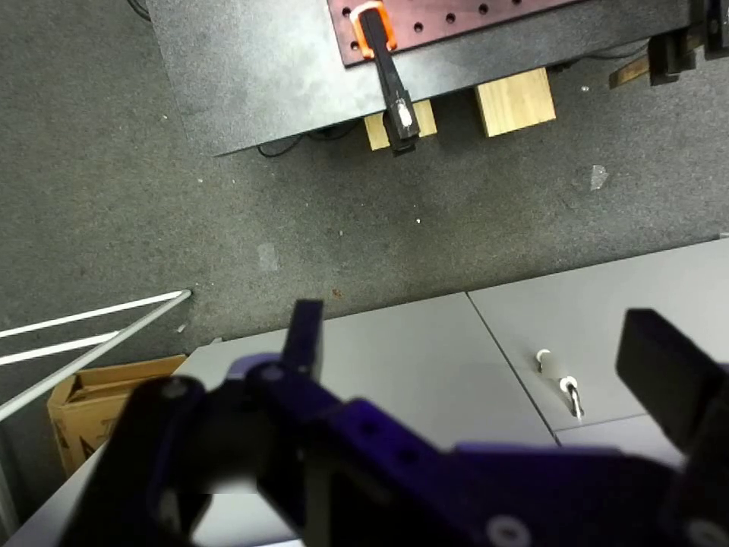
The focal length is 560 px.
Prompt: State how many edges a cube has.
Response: Twelve edges

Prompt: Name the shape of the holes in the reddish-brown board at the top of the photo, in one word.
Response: Round

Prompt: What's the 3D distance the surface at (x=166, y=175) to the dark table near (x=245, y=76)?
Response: 79.8 cm

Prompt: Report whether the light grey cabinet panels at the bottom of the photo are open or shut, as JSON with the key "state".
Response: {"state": "shut"}

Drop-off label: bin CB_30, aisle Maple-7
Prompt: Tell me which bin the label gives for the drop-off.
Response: The label gives bin CB_30.

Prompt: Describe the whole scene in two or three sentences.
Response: The camera looks down at a grey, speckled floor between a dark table at the top and light grey cabinets at the bottom. A black tool with an orange part lies over the table's edge, near a reddish-brown board with holes. White tubes and a brown cardboard box are at the lower left, and dark, blurry gripper parts fill the bottom edge.

